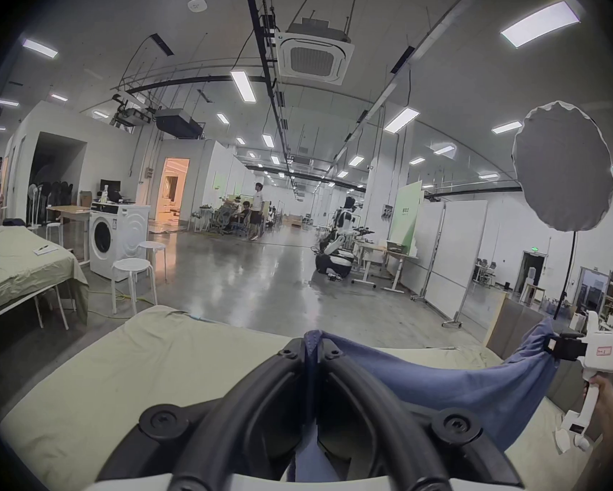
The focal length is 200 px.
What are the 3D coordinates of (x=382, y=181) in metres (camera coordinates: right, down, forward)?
(2.311, -1.989, 5.789)

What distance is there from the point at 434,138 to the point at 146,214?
8.386 meters

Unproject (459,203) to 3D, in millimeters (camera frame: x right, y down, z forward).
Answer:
(2390, -685, 2570)

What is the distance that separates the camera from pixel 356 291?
3.241 metres

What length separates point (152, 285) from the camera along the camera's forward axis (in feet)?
4.503

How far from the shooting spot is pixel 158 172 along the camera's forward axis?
5834 millimetres

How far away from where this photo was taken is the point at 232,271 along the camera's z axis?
10.196 feet

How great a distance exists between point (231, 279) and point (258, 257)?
1655 millimetres

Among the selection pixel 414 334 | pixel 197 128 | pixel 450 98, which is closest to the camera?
pixel 414 334

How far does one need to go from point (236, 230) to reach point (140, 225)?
4.537 m

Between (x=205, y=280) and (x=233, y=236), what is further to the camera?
(x=233, y=236)

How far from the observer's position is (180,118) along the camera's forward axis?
4558 mm

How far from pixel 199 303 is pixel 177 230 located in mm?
4679

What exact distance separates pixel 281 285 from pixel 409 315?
1904mm

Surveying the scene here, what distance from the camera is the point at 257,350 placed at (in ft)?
2.332

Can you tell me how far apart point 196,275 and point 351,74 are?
6049 mm

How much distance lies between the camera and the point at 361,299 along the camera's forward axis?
2.931 metres

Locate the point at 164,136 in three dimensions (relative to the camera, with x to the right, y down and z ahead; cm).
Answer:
(-528.9, -408.7, 569.1)

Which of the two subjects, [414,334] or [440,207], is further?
[440,207]

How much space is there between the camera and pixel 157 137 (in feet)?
17.576

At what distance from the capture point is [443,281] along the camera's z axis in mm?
2725

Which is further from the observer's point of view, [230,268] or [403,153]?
[403,153]

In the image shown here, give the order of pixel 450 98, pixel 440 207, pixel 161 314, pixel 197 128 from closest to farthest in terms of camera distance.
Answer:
pixel 161 314 < pixel 440 207 < pixel 450 98 < pixel 197 128
